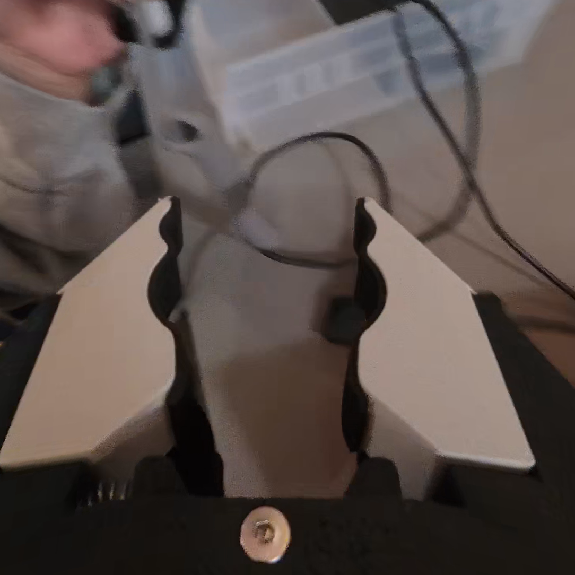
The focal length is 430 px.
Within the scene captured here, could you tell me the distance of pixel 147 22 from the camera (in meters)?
0.160

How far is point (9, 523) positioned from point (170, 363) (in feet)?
0.099

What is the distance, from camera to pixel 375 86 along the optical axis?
348 millimetres

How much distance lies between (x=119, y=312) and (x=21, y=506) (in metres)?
0.037

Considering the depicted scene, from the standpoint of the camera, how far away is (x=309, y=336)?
0.307 m

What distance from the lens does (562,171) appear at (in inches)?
13.11

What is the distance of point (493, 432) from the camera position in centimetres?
7.0

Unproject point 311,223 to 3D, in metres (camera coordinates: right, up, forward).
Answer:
(0.018, 0.055, 0.343)

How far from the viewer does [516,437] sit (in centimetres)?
6.9

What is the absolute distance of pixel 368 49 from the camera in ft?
1.003

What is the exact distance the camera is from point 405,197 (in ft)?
1.122

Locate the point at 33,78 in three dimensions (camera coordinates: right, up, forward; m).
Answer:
(-0.121, 0.100, 0.185)

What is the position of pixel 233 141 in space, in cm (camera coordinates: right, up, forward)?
(-5.2, 14.1, 38.5)

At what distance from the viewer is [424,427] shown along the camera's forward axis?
70mm
